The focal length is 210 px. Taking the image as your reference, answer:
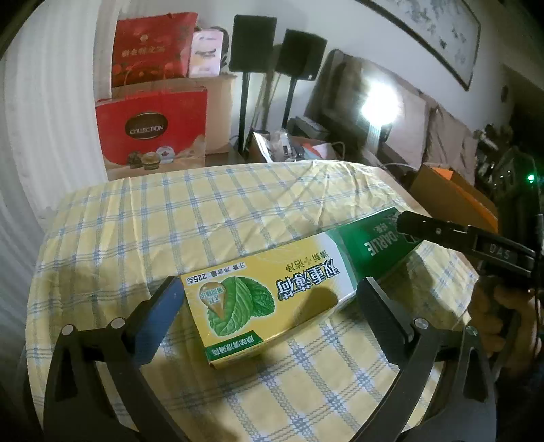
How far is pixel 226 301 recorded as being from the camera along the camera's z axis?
0.108 metres

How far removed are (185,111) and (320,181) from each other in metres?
0.385

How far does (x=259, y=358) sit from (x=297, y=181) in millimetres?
229

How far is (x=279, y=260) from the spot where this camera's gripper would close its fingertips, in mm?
11

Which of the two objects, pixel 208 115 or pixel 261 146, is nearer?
pixel 208 115

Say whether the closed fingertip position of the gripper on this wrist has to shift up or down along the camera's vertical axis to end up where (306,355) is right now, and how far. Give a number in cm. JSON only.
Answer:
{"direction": "down", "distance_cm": 6.5}

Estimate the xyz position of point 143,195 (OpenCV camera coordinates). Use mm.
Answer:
(-151, -28, 218)

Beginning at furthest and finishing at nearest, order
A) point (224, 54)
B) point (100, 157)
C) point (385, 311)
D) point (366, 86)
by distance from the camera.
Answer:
point (366, 86) → point (224, 54) → point (100, 157) → point (385, 311)

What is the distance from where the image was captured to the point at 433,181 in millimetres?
330

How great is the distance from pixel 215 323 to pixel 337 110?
3.494 feet

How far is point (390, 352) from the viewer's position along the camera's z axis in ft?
0.208

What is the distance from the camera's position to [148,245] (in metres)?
0.172

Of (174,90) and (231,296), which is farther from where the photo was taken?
(174,90)

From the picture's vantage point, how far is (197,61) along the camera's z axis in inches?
18.31

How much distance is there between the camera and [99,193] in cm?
20.5

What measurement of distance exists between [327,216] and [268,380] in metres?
0.187

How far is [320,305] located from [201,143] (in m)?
0.535

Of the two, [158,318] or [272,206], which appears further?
[272,206]

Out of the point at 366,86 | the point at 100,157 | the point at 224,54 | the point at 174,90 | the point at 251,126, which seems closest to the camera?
the point at 100,157

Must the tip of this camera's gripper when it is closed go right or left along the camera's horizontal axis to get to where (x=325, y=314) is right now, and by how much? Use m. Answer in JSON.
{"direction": "right", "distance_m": 0.037}

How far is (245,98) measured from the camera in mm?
728

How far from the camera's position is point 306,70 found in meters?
0.702

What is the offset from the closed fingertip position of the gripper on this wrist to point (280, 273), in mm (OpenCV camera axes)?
(7, -1, -3)

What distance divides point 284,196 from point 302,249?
0.410ft

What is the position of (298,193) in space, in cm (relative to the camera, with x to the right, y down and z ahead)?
(3.5, -3.3, 26.8)

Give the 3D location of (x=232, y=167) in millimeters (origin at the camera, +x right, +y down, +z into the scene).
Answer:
(-54, -73, 289)

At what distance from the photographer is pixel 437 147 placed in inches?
40.10
